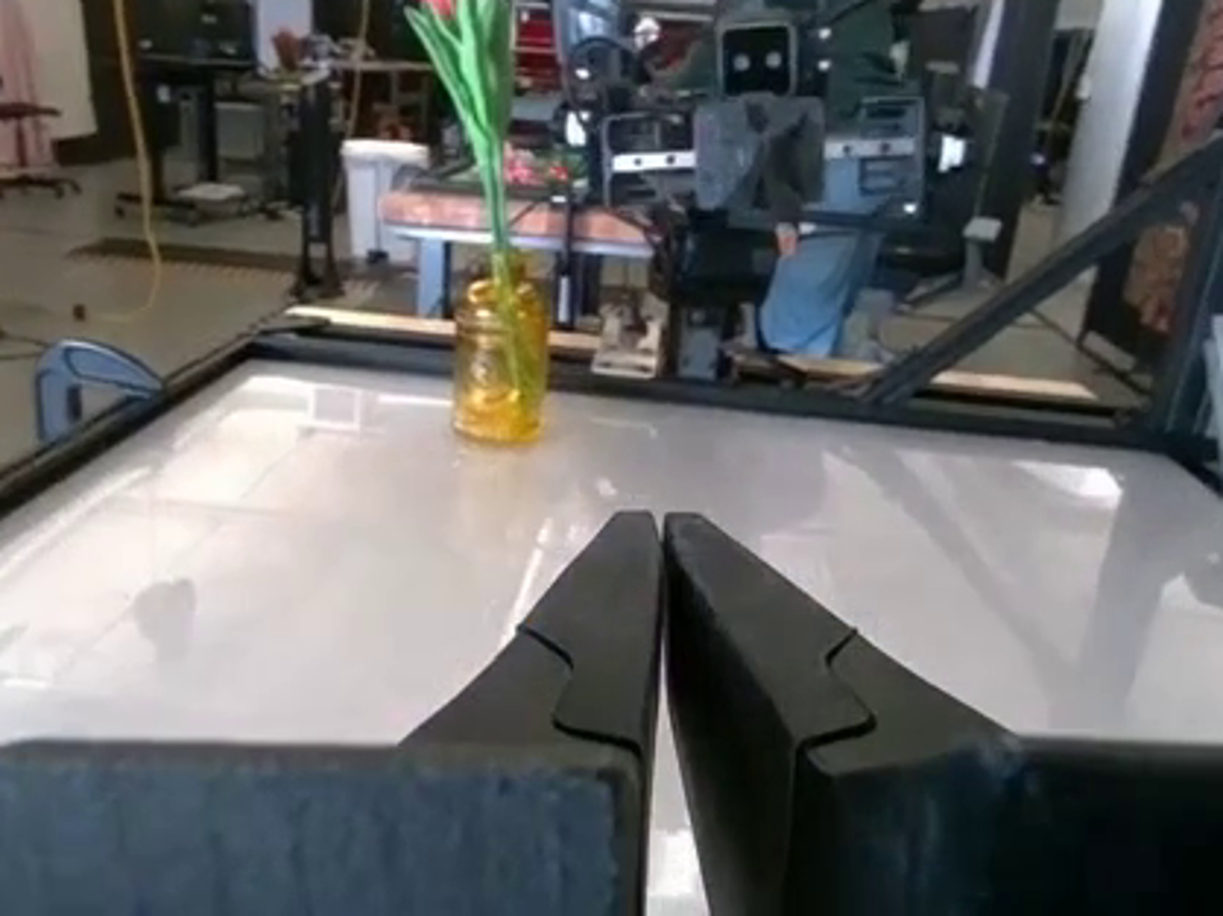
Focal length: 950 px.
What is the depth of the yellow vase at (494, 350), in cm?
63.3
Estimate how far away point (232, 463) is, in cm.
58.1
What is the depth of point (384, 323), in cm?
85.3
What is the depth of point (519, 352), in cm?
62.9
